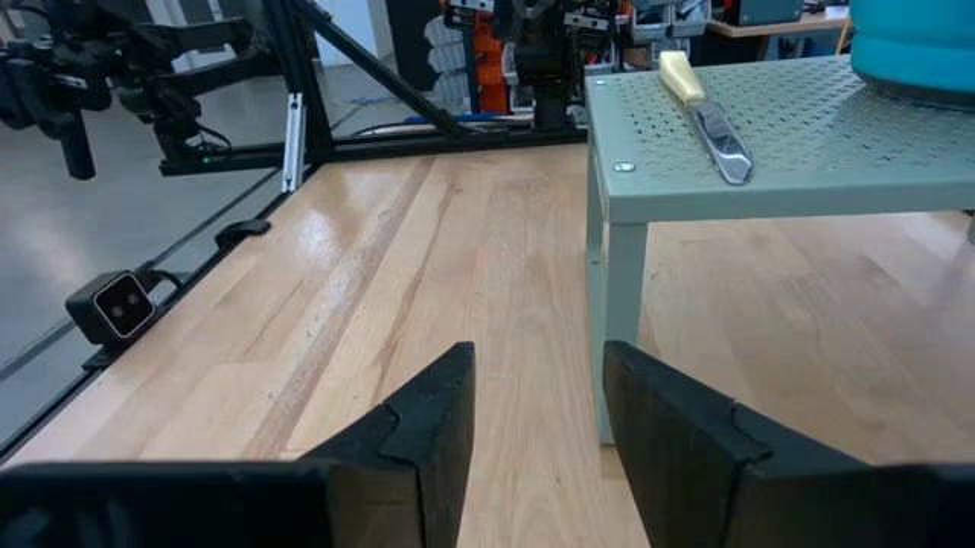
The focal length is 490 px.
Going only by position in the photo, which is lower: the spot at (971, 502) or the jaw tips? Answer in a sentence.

In the photo, the spot at (971, 502) appears lower than the jaw tips.

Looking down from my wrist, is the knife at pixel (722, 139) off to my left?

no

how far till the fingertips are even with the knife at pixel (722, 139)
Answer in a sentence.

Measured along the approach axis, the fingertips are short of the knife at pixel (722, 139) by 0.132 meters.

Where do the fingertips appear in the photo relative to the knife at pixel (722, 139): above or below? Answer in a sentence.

The fingertips appear below the knife at pixel (722, 139) in the photo.

